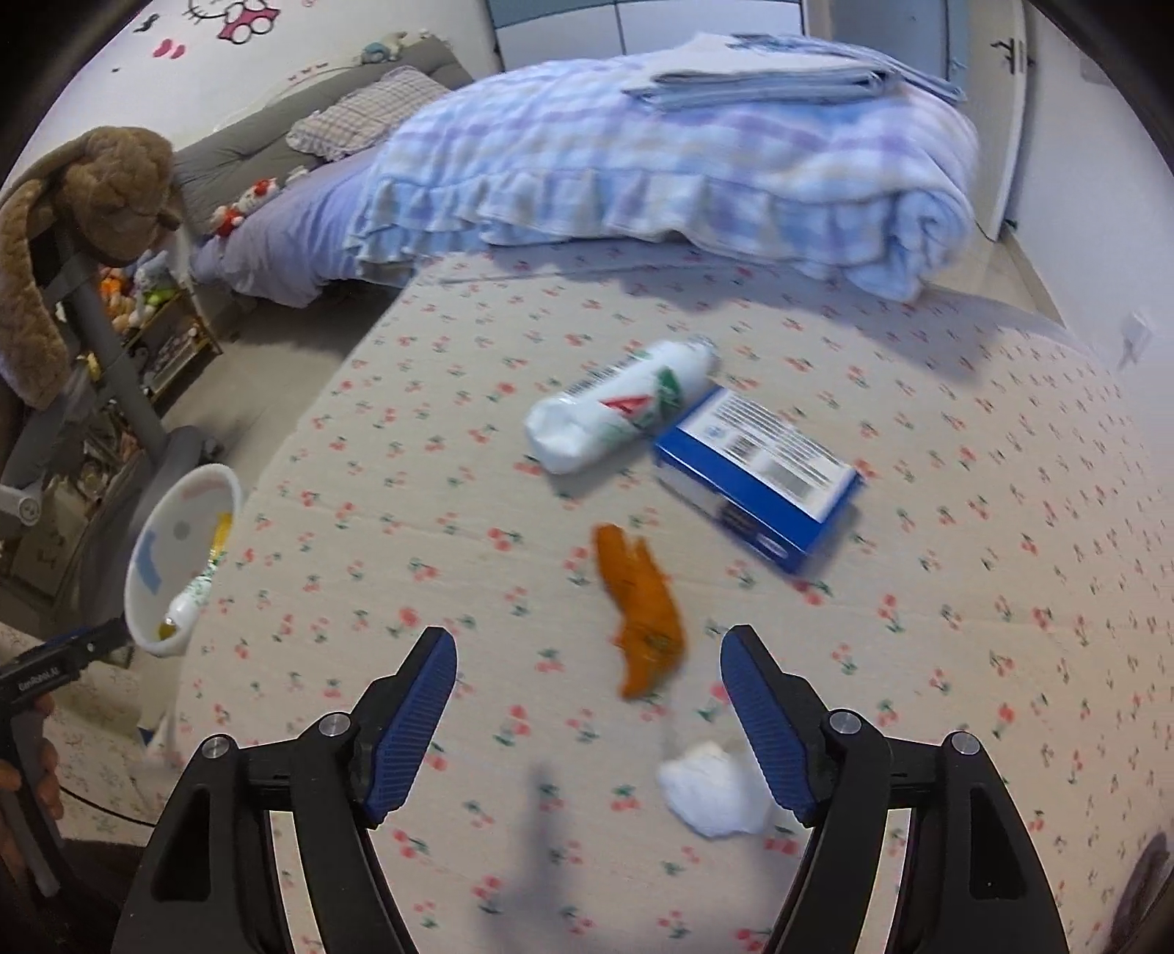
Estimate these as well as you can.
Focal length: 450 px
A grasp on the white bottle at (x=572, y=428) requires a jaw opening of about 3.9 centimeters.
The white bottle at (x=572, y=428) appears at a camera distance of 21.9 centimeters.
Seen from the camera, the blue plaid blanket at (x=536, y=153) lies at a depth of 30.1 centimeters.
The brown plush toy at (x=650, y=637) has a depth from the camera of 17.4 centimeters.
